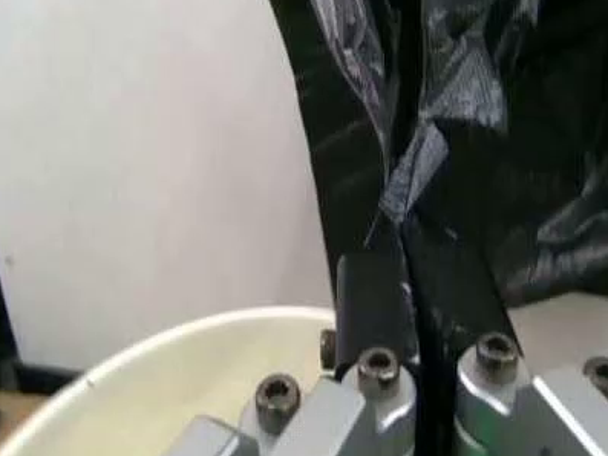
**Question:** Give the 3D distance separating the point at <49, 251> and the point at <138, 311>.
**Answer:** 0.162 m

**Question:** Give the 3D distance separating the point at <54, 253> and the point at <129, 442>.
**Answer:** 0.498 m

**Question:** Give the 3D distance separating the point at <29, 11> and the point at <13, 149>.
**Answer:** 0.161 m

